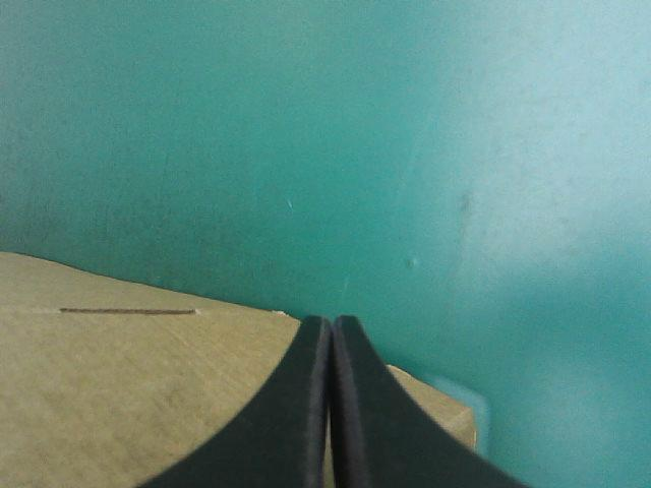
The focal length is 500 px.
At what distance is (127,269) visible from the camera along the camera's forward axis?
0.340m

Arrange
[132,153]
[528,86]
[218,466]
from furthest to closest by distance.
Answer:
1. [132,153]
2. [528,86]
3. [218,466]

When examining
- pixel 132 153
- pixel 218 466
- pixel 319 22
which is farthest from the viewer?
pixel 132 153

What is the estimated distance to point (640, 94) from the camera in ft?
0.630

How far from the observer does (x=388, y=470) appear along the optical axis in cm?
6.2

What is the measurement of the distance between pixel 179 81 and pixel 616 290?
0.871 feet

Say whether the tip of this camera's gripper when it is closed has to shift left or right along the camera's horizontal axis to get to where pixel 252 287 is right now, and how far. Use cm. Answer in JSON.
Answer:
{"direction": "left", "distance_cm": 4.2}

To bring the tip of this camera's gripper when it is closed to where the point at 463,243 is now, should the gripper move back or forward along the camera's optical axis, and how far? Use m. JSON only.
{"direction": "forward", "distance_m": 0.103}

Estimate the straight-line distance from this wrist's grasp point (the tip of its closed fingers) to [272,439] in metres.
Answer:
0.053

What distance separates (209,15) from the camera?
0.308 meters

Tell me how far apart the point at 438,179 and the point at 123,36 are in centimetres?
24.7

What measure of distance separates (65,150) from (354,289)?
0.258 metres

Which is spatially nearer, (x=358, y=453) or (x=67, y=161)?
(x=358, y=453)

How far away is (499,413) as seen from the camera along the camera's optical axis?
218 mm

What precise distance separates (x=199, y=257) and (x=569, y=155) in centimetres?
20.9

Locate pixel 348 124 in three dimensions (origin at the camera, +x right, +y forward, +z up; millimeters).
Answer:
(12, 258, 49)

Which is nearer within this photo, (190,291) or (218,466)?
(218,466)

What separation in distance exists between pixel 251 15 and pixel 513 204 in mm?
182

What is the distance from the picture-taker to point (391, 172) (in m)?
0.245

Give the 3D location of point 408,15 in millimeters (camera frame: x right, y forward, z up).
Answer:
(40, 243, 98)

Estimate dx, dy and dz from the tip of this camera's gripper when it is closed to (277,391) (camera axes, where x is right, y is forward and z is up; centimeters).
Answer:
(-0.9, -3.8, 0.3)

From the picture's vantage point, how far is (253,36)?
0.291 meters

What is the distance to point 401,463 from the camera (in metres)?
0.064

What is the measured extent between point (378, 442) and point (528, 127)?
17.7cm

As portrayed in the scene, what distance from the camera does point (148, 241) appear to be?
0.331 metres

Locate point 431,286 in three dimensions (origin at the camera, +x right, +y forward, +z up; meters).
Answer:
(0.050, 0.233, -0.030)

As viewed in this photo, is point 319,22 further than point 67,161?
No
